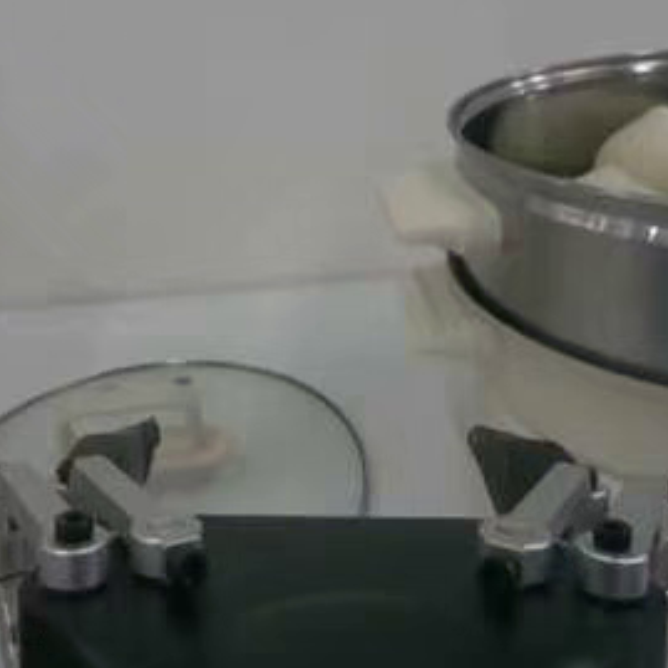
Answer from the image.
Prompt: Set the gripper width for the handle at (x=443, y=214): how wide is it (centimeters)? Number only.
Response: 4.3

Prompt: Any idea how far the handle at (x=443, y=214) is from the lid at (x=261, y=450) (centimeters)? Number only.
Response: 23.6

